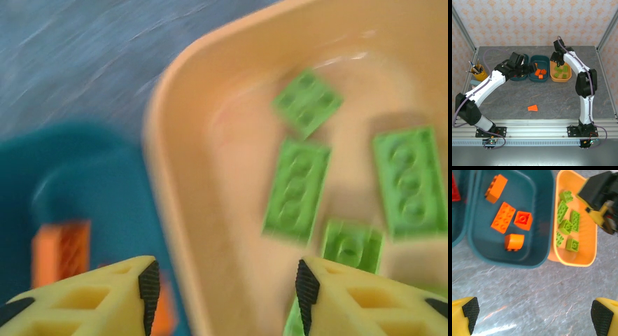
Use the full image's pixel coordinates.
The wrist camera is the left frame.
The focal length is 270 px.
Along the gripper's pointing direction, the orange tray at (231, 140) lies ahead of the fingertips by 11 centimeters.
